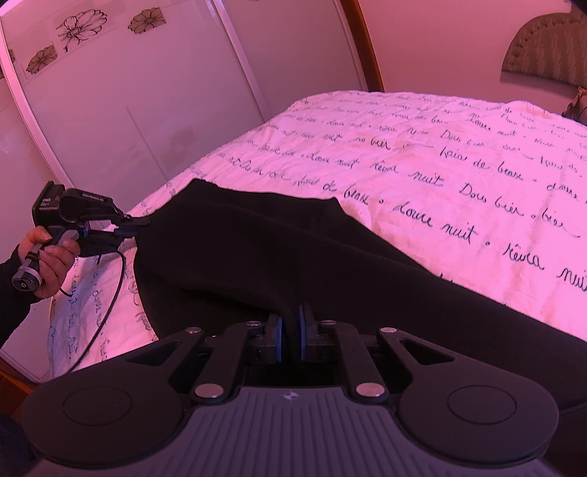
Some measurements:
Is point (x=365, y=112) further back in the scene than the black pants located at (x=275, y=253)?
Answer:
Yes
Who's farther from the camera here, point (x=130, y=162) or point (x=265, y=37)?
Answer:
point (x=265, y=37)
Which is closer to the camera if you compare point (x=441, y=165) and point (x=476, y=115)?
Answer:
point (x=441, y=165)
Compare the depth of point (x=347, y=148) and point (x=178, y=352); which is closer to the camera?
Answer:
point (x=178, y=352)
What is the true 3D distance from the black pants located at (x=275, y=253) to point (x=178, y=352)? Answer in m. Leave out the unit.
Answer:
0.165
